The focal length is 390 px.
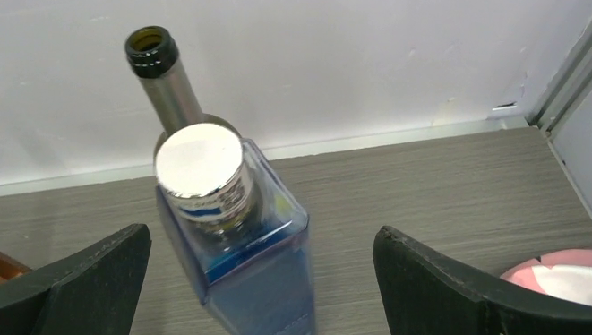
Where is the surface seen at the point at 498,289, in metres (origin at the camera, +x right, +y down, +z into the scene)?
(0.044, 0.027, 0.086)

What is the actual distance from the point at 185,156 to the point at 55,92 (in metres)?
0.375

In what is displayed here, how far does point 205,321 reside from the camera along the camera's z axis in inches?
15.82

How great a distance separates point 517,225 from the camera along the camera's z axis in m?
0.449

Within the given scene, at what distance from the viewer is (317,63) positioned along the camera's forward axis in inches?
17.20

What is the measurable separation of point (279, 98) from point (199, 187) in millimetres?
352

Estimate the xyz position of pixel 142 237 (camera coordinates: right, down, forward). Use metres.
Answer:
(-0.057, 0.026, 0.139)

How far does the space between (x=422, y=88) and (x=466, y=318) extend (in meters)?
0.440

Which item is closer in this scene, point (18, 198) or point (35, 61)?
point (35, 61)

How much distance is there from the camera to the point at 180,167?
136 mm

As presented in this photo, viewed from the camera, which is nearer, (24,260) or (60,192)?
(24,260)

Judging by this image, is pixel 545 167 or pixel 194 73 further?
pixel 545 167

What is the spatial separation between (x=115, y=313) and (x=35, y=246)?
450 millimetres

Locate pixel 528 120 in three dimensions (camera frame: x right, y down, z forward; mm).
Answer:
(312, -63, 547)

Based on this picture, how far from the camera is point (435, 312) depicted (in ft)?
0.316

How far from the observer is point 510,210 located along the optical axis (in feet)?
1.510

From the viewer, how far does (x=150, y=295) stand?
420 mm

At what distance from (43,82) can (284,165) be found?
0.297 metres

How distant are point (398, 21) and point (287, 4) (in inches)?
4.60

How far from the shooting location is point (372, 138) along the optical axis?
0.528 metres

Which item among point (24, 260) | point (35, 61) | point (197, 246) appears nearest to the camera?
point (197, 246)

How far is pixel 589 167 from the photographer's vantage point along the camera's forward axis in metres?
0.483

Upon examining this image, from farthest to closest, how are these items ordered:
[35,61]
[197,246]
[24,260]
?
[24,260] > [35,61] > [197,246]
